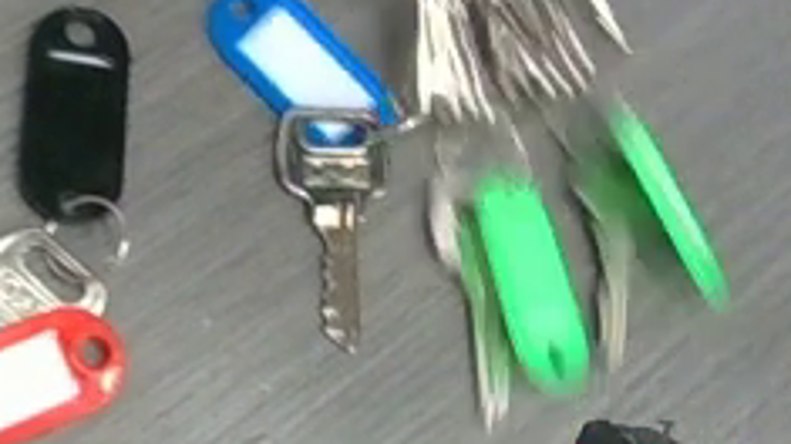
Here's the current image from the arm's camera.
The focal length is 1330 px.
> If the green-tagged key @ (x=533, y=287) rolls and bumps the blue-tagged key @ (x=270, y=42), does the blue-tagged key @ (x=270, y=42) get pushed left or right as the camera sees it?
Left
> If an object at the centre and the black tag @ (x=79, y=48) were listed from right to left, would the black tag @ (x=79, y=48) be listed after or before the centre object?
After
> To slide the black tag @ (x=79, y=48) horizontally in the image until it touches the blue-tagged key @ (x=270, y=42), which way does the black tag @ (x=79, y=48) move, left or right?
Right
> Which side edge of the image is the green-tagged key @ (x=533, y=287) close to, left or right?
Right
